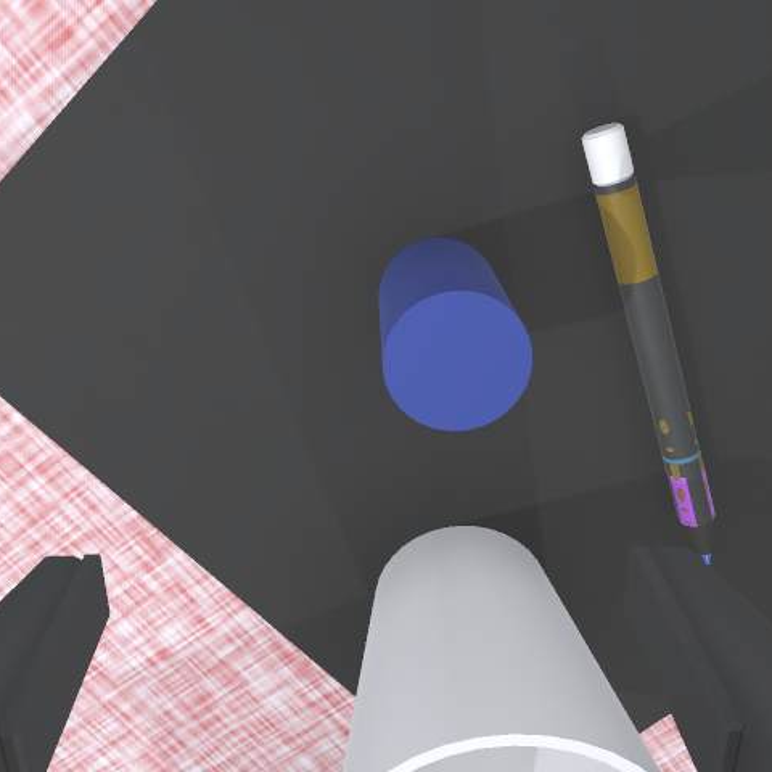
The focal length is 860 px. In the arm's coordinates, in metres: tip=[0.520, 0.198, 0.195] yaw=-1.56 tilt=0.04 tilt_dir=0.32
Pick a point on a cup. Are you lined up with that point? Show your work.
Cup: at (481, 669)
Going straight down, the gripper lands at: (364, 281)
Error right in the picture: about 0.025 m
Error up in the picture: about -0.071 m
Picture right, in the arm's axes = (cos(yaw), sin(yaw)) = (cos(-1.56), sin(-1.56)) = (0.011, -1.000)
Picture up, in the arm's axes = (-sin(yaw), cos(yaw)) = (1.000, 0.011)
Move = error right * picture right + error up * picture up = 0.025 * (0.011, -1.000) + (-0.071) * (1.000, 0.011) = (-0.071, -0.026) m
Target = tip + move = (0.520, 0.198) + (-0.071, -0.026) = (0.449, 0.172) m
Length of the move = sqrt((-0.071)^2 + (-0.026)^2) = 0.076 m
Lined up (within 0.02 m)? 0.076 >= 0.02, so no
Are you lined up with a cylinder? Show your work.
Cylinder: at (451, 336)
Going straight down, the gripper lands at: (364, 281)
Error right in the picture: about 0.020 m
Error up in the picture: about 0.002 m
Picture right, in the arm's axes = (cos(yaw), sin(yaw)) = (cos(-1.56), sin(-1.56)) = (0.011, -1.000)
Picture up, in the arm's axes = (-sin(yaw), cos(yaw)) = (1.000, 0.011)
Move = error right * picture right + error up * picture up = 0.020 * (0.011, -1.000) + 0.002 * (1.000, 0.011) = (0.002, -0.020) m
Target = tip + move = (0.520, 0.198) + (0.002, -0.020) = (0.522, 0.178) m
Length of the move = sqrt(0.002^2 + (-0.020)^2) = 0.02010 m
Lined up (within 0.02 m)? 0.02010 >= 0.02, so no
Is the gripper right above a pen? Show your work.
Pen: at (650, 327)
Going straight down, the gripper lands at: (364, 281)
Error right in the picture: about 0.078 m
Error up in the picture: about -0.012 m
Picture right, in the arm's axes = (cos(yaw), sin(yaw)) = (cos(-1.56), sin(-1.56)) = (0.011, -1.000)
Picture up, in the arm's axes = (-sin(yaw), cos(yaw)) = (1.000, 0.011)
Move = error right * picture right + error up * picture up = 0.078 * (0.011, -1.000) + (-0.012) * (1.000, 0.011) = (-0.011, -0.078) m
Target = tip + move = (0.520, 0.198) + (-0.011, -0.078) = (0.509, 0.120) m
Length of the move = sqrt((-0.011)^2 + (-0.078)^2) = 0.079 m
Lined up (within 0.02 m)? 0.079 >= 0.02, so no
